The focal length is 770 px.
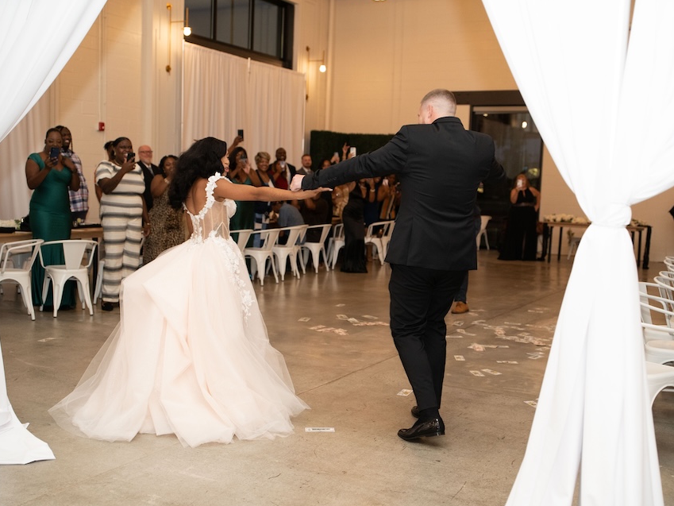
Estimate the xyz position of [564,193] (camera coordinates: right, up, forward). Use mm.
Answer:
(4674, 1226, 15873)

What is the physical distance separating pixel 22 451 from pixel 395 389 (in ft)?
7.71

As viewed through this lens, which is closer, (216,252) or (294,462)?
(294,462)

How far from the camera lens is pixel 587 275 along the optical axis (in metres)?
2.61

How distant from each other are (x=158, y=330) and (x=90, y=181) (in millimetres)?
7753

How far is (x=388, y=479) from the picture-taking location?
348 centimetres

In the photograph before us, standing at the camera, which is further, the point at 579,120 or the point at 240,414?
the point at 240,414

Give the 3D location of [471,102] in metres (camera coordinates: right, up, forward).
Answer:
(2.81, 3.14, 16.17)

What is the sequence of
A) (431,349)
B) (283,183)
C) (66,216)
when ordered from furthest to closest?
(283,183), (66,216), (431,349)

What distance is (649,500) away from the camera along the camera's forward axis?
2.53 m

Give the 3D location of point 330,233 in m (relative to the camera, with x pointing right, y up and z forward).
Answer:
(-0.10, 0.31, 12.57)

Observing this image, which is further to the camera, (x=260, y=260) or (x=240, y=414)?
(x=260, y=260)

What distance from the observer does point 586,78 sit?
2.57 m

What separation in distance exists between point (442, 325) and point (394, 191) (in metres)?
8.95

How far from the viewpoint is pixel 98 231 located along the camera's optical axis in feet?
26.3

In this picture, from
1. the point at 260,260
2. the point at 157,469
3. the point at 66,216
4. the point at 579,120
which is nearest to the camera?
the point at 579,120

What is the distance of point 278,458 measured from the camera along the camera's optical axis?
368 centimetres

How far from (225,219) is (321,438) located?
4.56 feet

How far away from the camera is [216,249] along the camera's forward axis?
14.5 ft

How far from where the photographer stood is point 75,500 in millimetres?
3143

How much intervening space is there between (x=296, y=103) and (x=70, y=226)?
8635 millimetres

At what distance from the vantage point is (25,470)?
3.46 meters

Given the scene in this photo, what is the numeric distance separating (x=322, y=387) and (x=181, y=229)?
324cm
